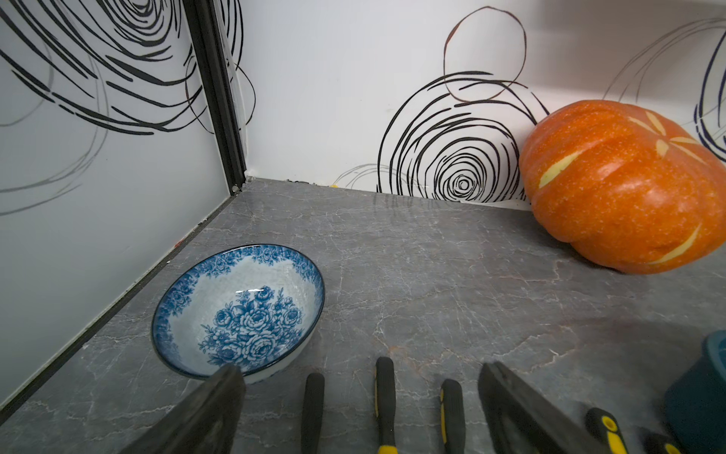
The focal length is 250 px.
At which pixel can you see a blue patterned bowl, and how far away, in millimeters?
(235, 310), 228 millimeters

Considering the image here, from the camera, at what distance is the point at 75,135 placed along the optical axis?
24.7 centimetres

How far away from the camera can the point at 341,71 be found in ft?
1.369

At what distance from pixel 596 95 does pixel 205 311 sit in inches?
23.18

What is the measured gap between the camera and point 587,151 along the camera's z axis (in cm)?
28.0

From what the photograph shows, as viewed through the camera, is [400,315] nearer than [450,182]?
Yes

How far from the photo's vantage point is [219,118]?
43.6cm

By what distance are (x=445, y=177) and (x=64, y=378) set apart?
0.518m

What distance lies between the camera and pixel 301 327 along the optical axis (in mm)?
212

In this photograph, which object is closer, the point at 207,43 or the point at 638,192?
the point at 638,192

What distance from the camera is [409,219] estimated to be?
0.397 metres

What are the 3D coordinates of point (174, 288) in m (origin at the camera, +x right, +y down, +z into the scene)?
(-0.142, 0.042, 0.193)

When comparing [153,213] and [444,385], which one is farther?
[153,213]

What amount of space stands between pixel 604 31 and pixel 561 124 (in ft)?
0.569

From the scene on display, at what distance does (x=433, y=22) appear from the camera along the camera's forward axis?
0.375 meters

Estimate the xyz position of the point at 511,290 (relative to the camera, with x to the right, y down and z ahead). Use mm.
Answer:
(174, 65, 293)

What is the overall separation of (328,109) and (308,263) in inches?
12.41

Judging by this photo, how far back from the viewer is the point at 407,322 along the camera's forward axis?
250mm
